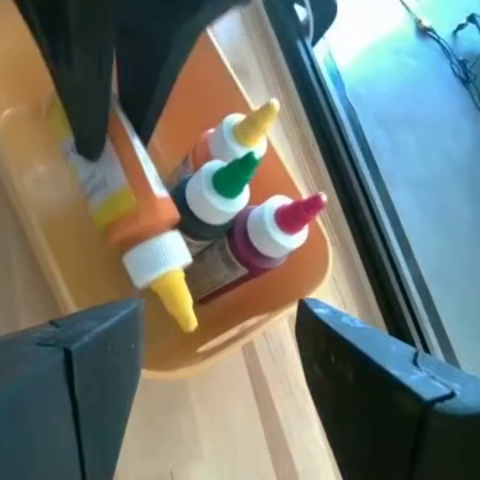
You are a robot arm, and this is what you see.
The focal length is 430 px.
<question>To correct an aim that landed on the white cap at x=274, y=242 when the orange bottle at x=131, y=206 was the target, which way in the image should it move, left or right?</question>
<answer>left</answer>
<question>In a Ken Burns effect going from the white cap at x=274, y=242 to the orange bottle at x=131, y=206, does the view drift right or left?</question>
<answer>left</answer>
